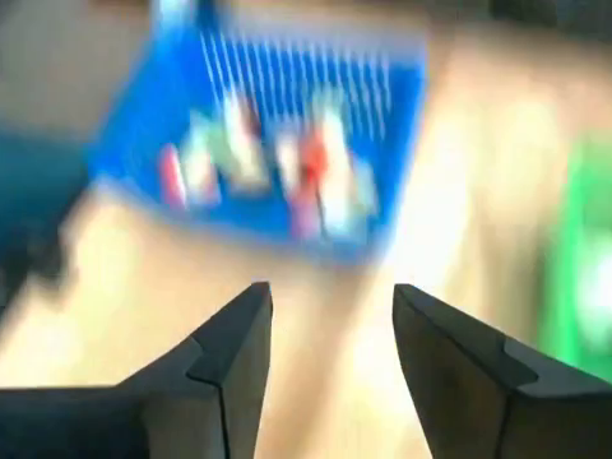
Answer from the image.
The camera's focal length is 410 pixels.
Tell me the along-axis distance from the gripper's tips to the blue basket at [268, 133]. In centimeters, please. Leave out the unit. 17.3
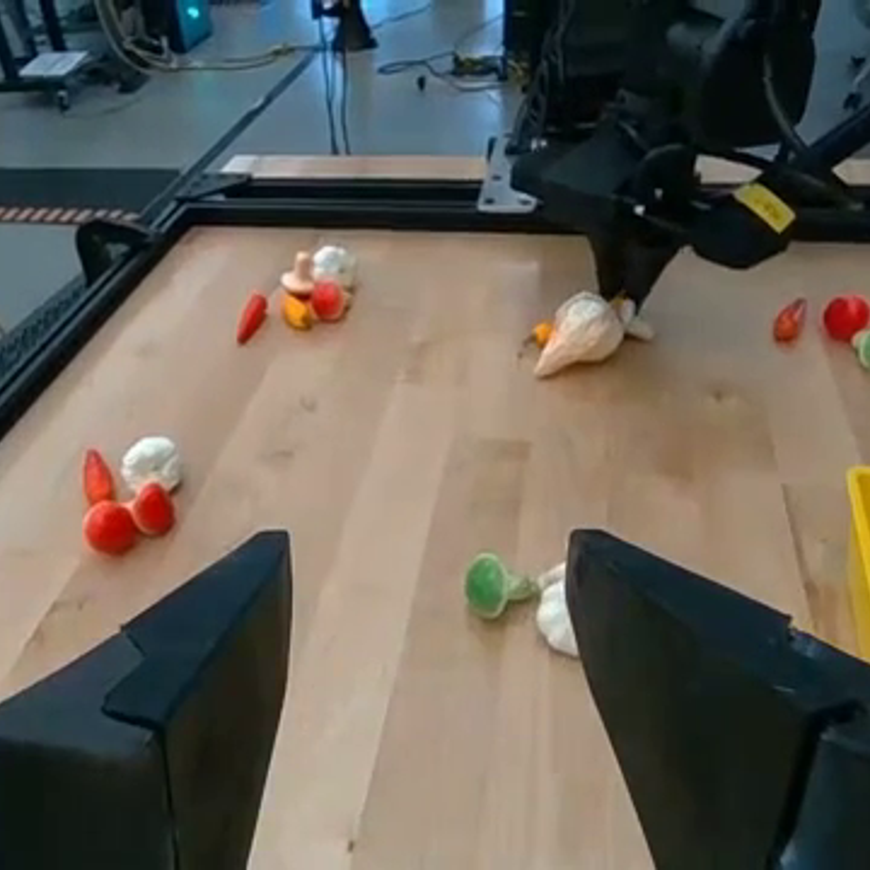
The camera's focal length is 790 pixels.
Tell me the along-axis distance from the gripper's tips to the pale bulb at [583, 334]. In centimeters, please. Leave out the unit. 41.4
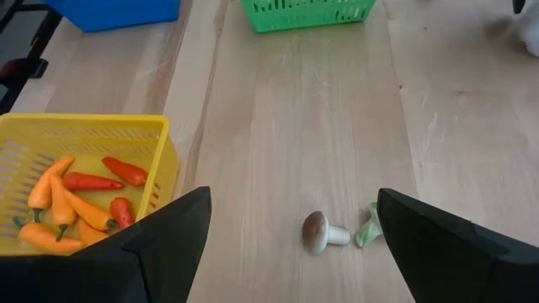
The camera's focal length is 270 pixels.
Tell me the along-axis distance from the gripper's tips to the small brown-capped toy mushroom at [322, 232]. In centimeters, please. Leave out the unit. 6.0
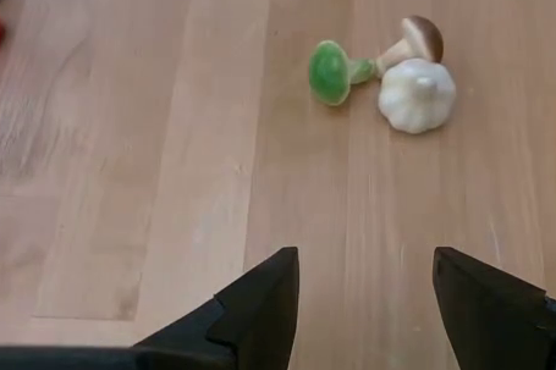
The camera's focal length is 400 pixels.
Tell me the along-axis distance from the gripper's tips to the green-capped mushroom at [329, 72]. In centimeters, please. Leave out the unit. 10.3
